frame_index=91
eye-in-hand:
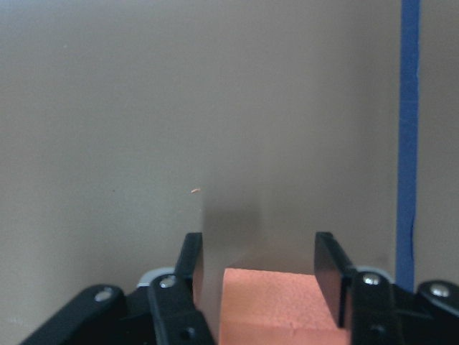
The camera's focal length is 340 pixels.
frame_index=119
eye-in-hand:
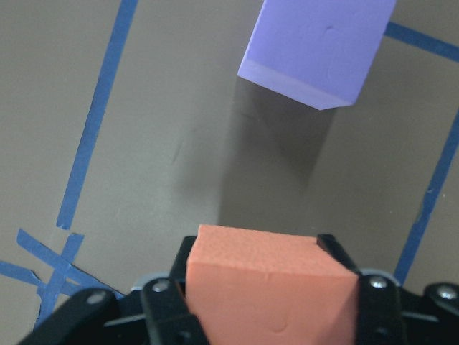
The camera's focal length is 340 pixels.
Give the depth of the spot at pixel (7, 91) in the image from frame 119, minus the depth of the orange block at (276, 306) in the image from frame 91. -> 9.5 cm.
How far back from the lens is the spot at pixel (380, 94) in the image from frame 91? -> ~17.7 cm.
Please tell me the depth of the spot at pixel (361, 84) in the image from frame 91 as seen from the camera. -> ~17.8 cm.
